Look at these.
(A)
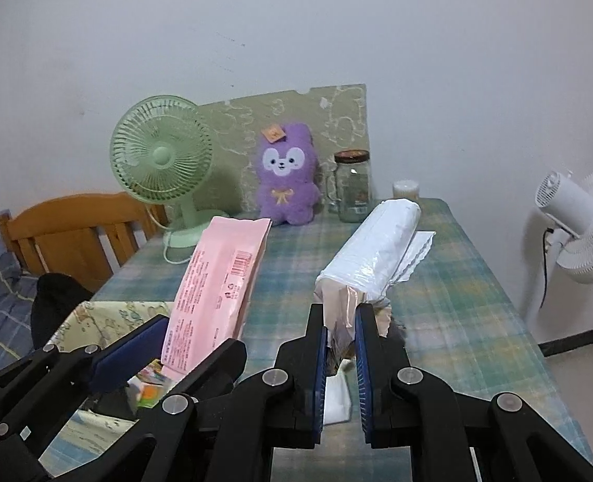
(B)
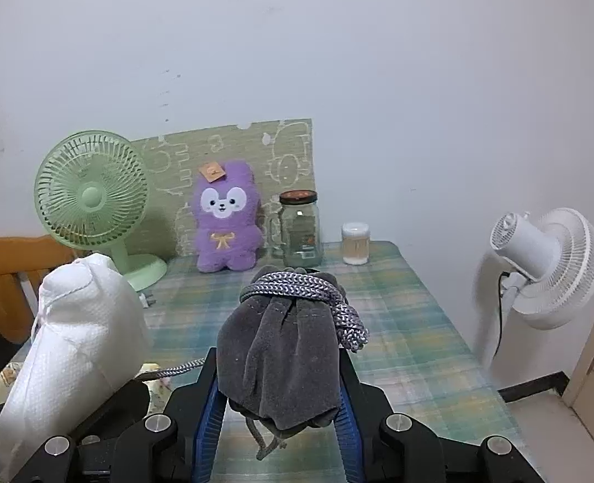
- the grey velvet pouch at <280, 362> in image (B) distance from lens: 0.098 metres
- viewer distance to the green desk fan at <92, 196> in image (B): 0.489 metres
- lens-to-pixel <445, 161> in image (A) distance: 0.682 metres
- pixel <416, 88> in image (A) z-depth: 0.619 metres
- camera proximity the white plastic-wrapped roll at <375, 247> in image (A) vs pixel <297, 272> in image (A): the white plastic-wrapped roll at <375, 247> in image (A)
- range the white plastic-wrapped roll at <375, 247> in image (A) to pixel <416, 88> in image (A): 0.633 metres
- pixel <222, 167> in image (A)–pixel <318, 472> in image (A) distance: 0.694 metres
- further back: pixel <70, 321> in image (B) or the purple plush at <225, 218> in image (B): the purple plush at <225, 218> in image (B)
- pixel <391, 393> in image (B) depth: 0.341 metres
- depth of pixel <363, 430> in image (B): 0.074 metres
